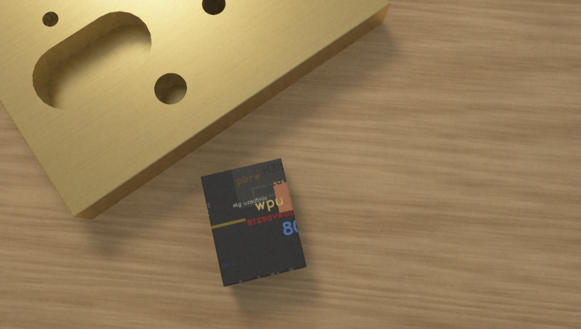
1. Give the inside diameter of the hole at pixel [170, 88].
about 17 mm
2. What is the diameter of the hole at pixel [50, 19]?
about 9 mm
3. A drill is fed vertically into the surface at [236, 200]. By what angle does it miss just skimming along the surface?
about 90°
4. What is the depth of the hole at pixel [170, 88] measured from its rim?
about 19 mm
